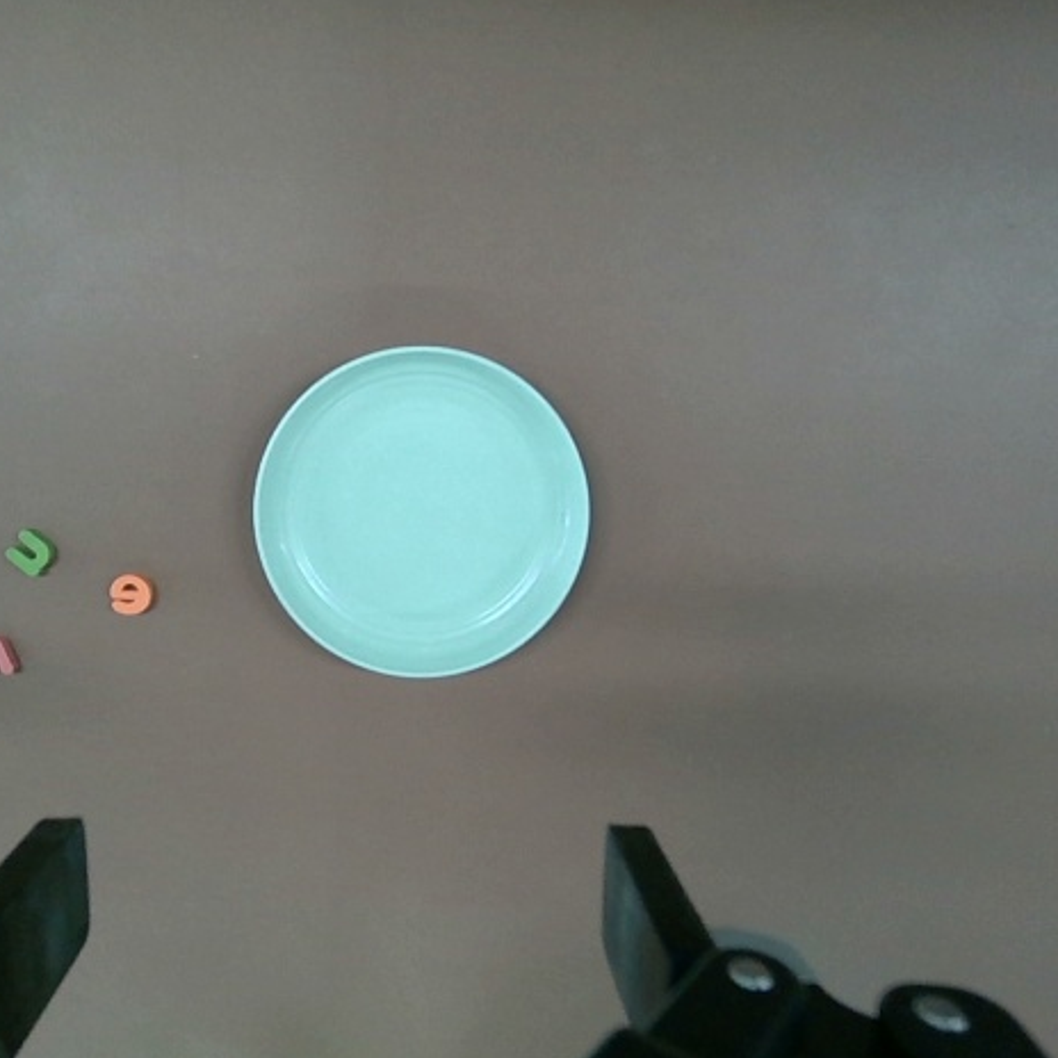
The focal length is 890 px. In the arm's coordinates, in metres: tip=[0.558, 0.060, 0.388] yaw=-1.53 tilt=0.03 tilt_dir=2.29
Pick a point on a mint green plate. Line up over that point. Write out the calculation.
Mint green plate: at (422, 509)
Spot straight below the gripper: (403, 535)
Error right in the picture: about 0.012 m
Error up in the picture: about 0.016 m
Picture right, in the arm's axes = (cos(yaw), sin(yaw)) = (cos(-1.53), sin(-1.53)) = (0.041, -0.999)
Picture up, in the arm's axes = (-sin(yaw), cos(yaw)) = (0.999, 0.041)
Move = error right * picture right + error up * picture up = 0.012 * (0.041, -0.999) + 0.016 * (0.999, 0.041) = (0.016, -0.011) m
New position = tip + move = (0.558, 0.060) + (0.016, -0.011) = (0.574, 0.049) m
Length of the move = sqrt(0.016^2 + (-0.011)^2) = 0.019 m
Lined up already (within 0.02 m)? 0.019 < 0.02, so yes
